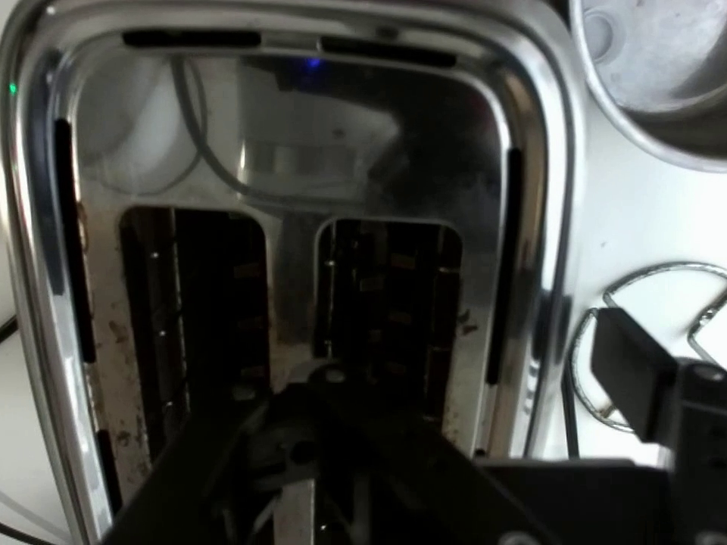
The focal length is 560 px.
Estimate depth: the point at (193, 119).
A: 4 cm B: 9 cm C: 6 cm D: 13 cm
D
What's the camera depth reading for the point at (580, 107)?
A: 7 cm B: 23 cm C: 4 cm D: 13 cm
D
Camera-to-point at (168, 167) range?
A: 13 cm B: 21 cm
A
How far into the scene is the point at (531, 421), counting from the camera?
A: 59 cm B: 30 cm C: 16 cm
C
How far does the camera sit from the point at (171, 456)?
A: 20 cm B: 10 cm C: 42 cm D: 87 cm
B
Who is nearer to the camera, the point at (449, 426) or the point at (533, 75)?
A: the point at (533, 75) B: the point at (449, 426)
A
